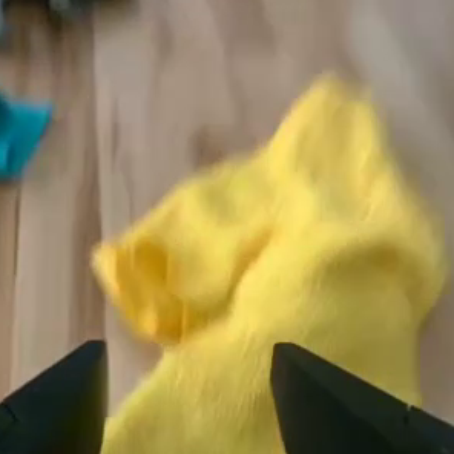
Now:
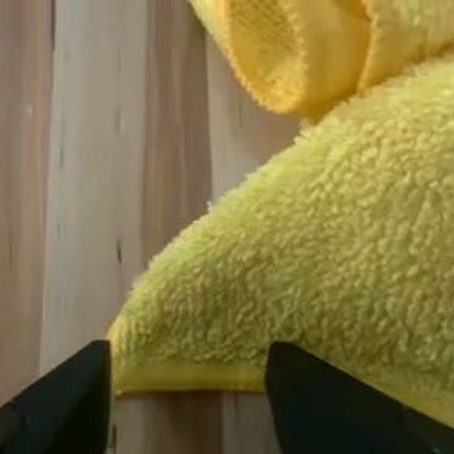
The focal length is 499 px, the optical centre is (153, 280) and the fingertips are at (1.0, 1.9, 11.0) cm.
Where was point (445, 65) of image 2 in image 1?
[218, 324]
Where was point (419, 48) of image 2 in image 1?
[203, 313]
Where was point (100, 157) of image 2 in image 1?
[43, 343]
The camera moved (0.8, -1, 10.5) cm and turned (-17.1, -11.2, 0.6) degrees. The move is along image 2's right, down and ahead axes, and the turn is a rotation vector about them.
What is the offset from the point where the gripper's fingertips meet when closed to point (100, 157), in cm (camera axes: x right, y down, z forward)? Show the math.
Same point in image 1: (43, 343)
Lens distortion: small
Corrected for the turn = (43, 343) rotated by (17.1, 11.2, -0.6) degrees = (142, 193)
Shift in x = 142 − 100 = 42 px
Pixels from centre = 142 − 153 = -11 px
Depth = (focal length × move right − pixels from centre × move ahead) / shift = (499 × 0.8 − (-11) × 10.5) / 42 = (399.2 − (-115.5)) / 42 = 514.7 / 42 = 12.3 cm
Right of the camera = (x − centre x) × depth / focal length = (100 − 153) × 12.3 / 499 = -1.3 cm
Down from the camera = (y − centre y) × depth / focal length = (157 − 280) × 12.3 / 499 = -3.0 cm
Offset = (right, down, depth) − fingertips = (-1.3, -3.0, 12.3) − (1.0, 1.9, 11.0) = (-2.3, -4.9, 1.3) cm
Between the fingers? no
